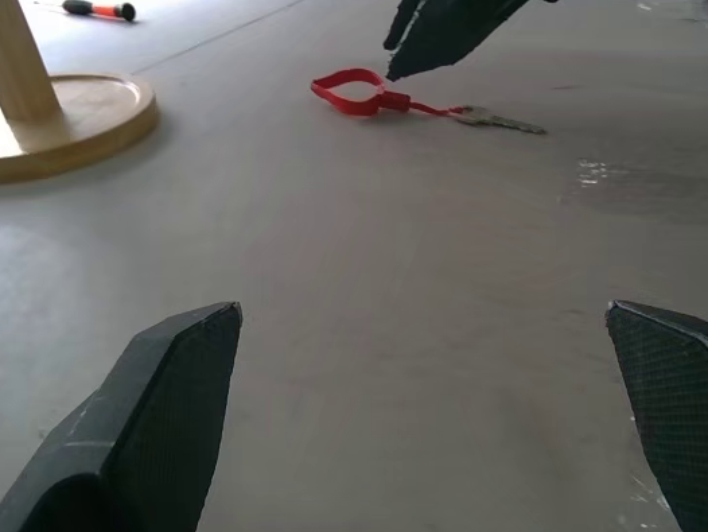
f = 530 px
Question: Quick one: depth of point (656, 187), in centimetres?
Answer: 23.8 cm

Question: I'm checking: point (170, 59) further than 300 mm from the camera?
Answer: Yes

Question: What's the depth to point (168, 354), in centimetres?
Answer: 7.2 cm

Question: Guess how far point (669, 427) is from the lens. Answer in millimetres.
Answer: 79 mm

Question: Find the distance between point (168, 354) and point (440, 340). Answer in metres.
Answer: 0.101 m

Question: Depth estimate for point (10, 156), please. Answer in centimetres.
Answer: 24.4 cm

